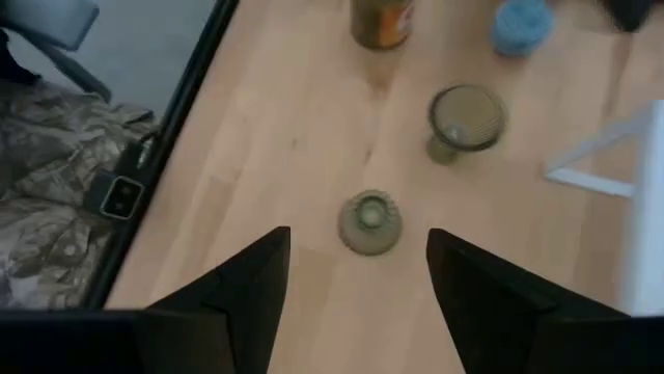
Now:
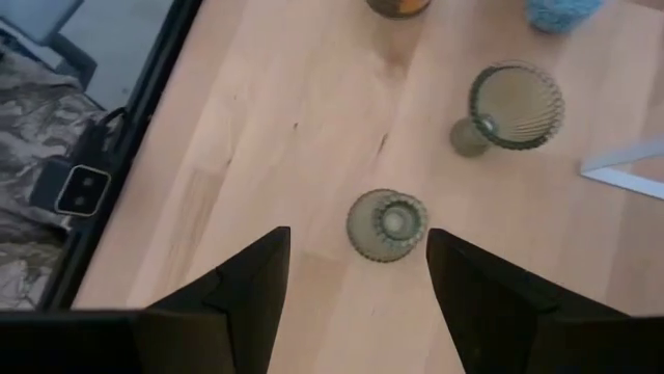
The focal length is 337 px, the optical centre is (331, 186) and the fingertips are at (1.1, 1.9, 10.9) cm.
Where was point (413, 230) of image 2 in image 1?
[386, 220]
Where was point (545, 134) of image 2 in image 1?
[495, 138]
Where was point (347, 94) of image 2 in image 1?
[338, 113]
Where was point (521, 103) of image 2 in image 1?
[473, 114]
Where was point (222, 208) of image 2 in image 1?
[234, 212]
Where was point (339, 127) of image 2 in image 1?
[332, 141]
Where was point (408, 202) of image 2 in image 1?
[379, 196]
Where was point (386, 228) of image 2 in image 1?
[364, 221]
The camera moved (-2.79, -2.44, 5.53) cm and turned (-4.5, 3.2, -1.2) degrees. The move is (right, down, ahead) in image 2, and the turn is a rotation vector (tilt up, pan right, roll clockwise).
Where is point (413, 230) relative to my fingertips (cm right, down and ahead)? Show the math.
In image 1: (386, 220)
Lens distortion: small
With the camera's turn undone = (386, 220) rotated by (4.5, -3.2, 1.2) degrees = (366, 194)
Parallax in x = 366 - 413 = -47 px
Pixels from centre = 366 - 331 = 35 px
Depth = (focal length * move right - pixels from centre * move ahead) / parallax = (337 * (-2.79) - 35 * 5.53) / (-47) = (-940.23 - 193.55) / (-47) = -1133.78 / (-47) = 24.1 cm
Right of the camera = (x - centre x) * depth / focal length = (413 - 331) * 24.1 / 337 = 5.9 cm
Down from the camera = (y - centre y) * depth / focal length = (230 - 186) * 24.1 / 337 = 3.1 cm
From the fingertips = (right, down, depth) - fingertips = (5.9, 3.1, 24.1) - (1.1, 1.9, 10.9) = (4.8, 1.2, 13.2) cm
Between the fingers? no
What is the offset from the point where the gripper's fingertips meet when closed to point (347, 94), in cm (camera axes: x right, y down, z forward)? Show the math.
In image 1: (338, 113)
Lens distortion: small
With the camera's turn undone = (338, 113) rotated by (4.5, -3.2, 1.2) degrees = (321, 85)
Parallax in x = 321 - 347 = -26 px
Pixels from centre = 321 - 331 = -10 px
Depth = (focal length * move right - pixels from centre * move ahead) / parallax = (337 * (-2.79) - (-10) * 5.53) / (-26) = (-940.23 - (-55.3)) / (-26) = -884.93 / (-26) = 34.0 cm
Right of the camera = (x - centre x) * depth / focal length = (347 - 331) * 34.0 / 337 = 1.6 cm
Down from the camera = (y - centre y) * depth / focal length = (94 - 186) * 34.0 / 337 = -9.3 cm
From the fingertips = (right, down, depth) - fingertips = (1.6, -9.3, 34.0) - (1.1, 1.9, 10.9) = (0.5, -11.2, 23.1) cm
Between the fingers? no
